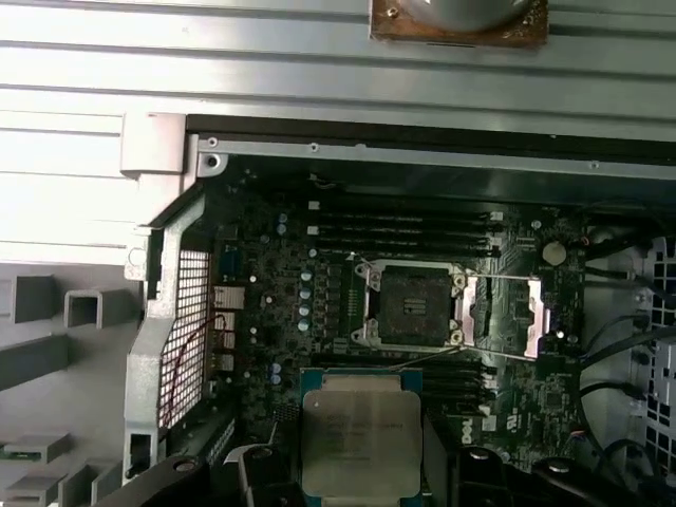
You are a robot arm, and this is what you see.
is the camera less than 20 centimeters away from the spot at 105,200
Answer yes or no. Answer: no
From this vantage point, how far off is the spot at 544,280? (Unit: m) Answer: 0.35 meters
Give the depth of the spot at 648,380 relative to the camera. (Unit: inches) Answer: 14 inches
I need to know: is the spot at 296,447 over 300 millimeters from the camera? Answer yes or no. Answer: no
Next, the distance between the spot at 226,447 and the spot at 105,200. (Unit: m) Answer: 0.24 meters
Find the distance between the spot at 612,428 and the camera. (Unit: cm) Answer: 36 centimeters
